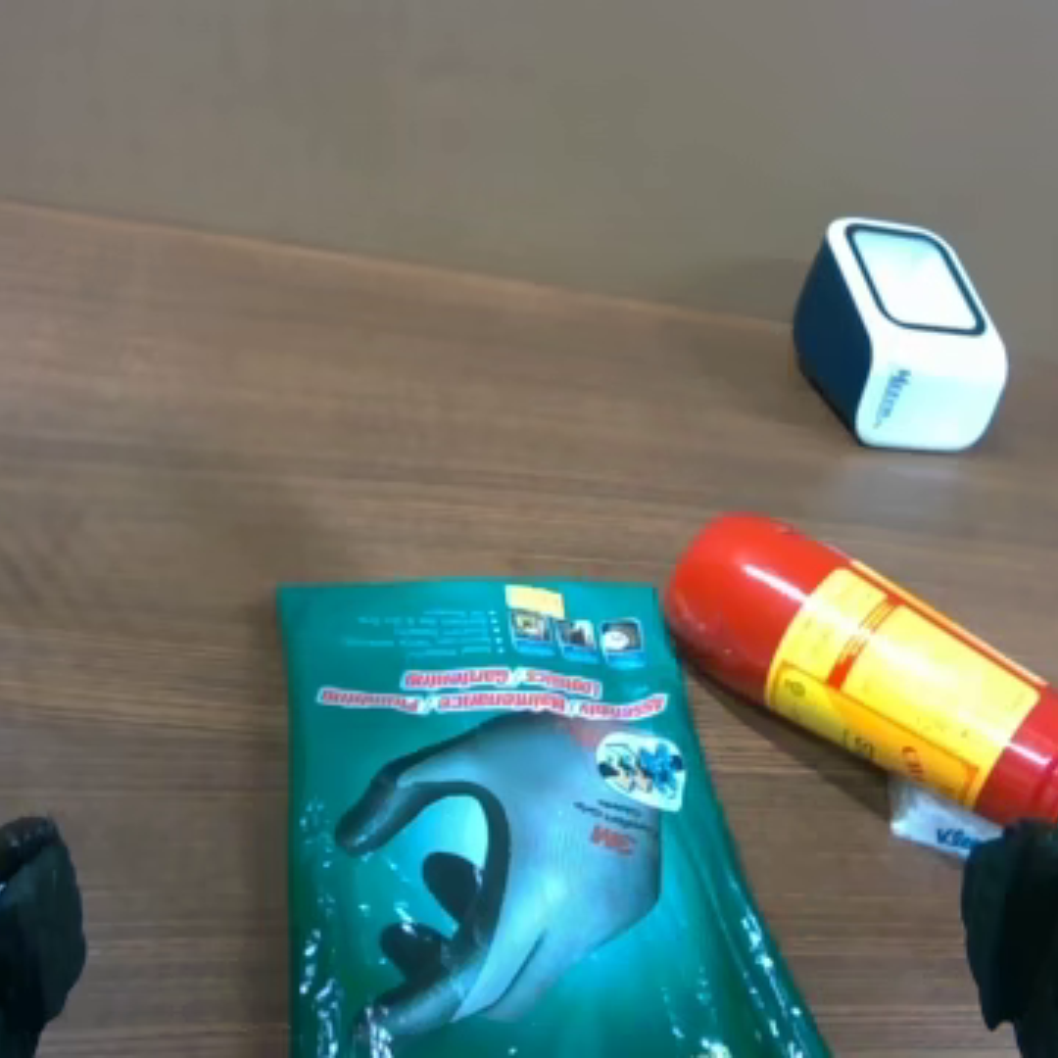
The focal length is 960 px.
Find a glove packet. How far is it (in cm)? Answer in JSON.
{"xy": [524, 912], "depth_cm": 24.6}
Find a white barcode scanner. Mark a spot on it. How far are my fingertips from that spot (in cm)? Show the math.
Where the fingertips would meet: pixel (531, 870), depth ≈ 9.5 cm
White barcode scanner: pixel (897, 336), depth ≈ 50.7 cm
Forward = object depth - fingertip depth = 50.7 - 9.5 = 41.2 cm
Right of the fingertips ≈ 19.1 cm
Down from the fingertips ≈ -13.8 cm
Total distance = √(forward² + right² + down²) = √(41.2² + 19.1² + (-13.8)²) = 47.5 cm
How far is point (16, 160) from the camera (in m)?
0.543
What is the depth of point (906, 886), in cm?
30.0
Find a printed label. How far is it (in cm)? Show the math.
Position in the image: (891, 680)
Opposite edges: (795, 623), (1000, 750)
Apparent span = √((1000 - 795)² + (750 - 623)²) = 241 px
True span ≈ 7.1 cm
Distance = focal length · true span / apparent span = 960 · 7.1 / 241 = 28.3 cm
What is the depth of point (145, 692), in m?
0.300
